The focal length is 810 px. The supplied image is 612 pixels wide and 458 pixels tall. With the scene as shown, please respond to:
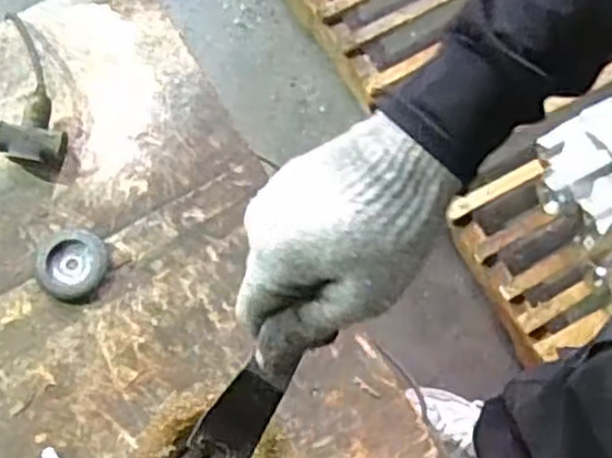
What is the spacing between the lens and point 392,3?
1.619 m

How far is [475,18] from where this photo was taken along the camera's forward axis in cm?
36.3

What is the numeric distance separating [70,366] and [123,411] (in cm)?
8.5

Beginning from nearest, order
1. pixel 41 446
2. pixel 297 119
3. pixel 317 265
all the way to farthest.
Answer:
1. pixel 317 265
2. pixel 41 446
3. pixel 297 119

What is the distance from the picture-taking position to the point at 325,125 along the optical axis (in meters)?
1.571

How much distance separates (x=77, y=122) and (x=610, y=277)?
32.75 inches

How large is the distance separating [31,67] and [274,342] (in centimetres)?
81.1

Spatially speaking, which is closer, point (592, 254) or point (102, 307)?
point (102, 307)

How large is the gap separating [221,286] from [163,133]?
22.0 cm

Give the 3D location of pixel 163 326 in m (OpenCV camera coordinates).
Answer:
(-0.169, 0.116, 0.942)

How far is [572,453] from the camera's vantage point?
0.843 m

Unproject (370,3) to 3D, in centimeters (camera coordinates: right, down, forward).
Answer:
(12.4, -44.0, 162.0)

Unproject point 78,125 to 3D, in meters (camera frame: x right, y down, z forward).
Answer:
(-0.298, -0.135, 1.044)

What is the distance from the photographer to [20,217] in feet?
3.266

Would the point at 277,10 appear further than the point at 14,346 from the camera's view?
Yes

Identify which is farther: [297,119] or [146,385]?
[297,119]

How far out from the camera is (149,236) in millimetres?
979

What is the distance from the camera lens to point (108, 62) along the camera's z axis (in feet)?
3.553

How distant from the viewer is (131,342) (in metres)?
0.936

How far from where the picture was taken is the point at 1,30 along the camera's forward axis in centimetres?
109.7

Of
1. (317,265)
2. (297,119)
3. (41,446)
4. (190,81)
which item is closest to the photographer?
(317,265)

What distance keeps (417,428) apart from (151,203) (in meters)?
0.415

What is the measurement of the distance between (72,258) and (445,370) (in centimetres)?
74.0
